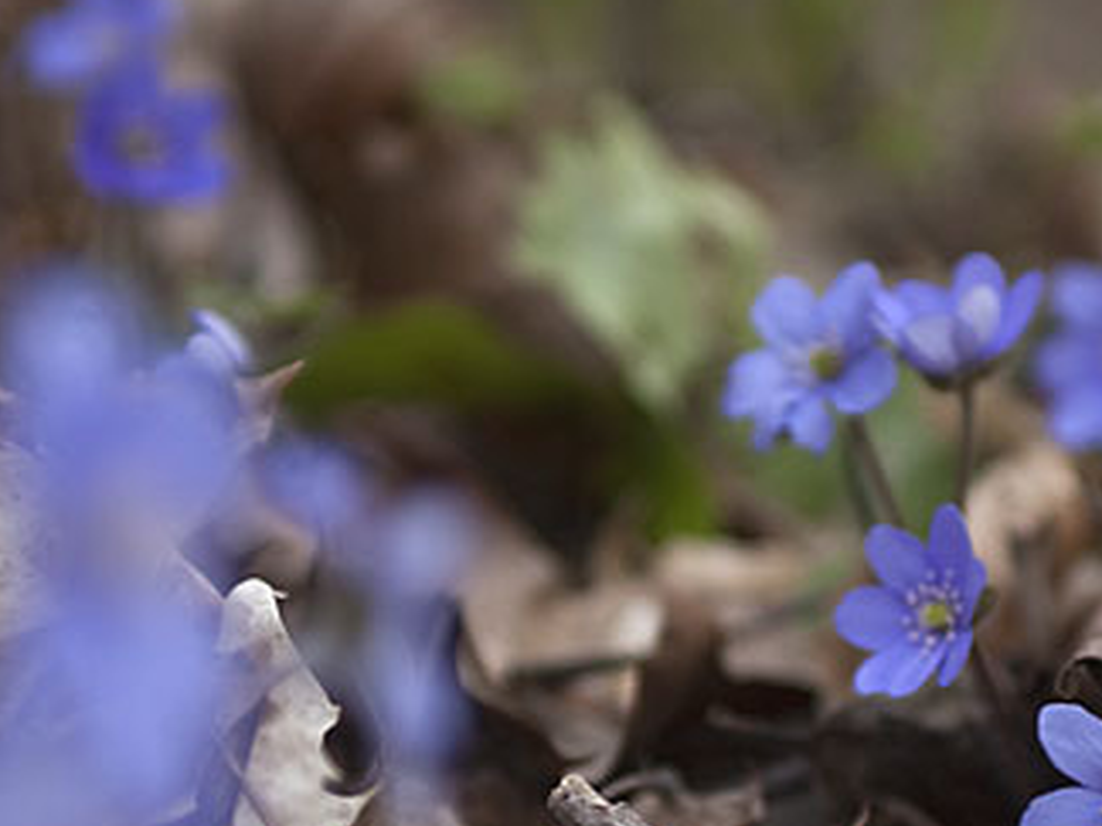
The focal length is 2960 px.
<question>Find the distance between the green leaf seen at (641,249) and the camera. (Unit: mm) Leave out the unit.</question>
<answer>447</answer>
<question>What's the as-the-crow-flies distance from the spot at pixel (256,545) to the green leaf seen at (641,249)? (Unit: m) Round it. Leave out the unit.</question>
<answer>0.11</answer>
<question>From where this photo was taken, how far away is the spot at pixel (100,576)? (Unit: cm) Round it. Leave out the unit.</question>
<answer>28</answer>
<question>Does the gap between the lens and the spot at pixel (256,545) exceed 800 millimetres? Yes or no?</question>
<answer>no</answer>
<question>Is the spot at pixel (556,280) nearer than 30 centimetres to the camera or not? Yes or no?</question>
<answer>no</answer>
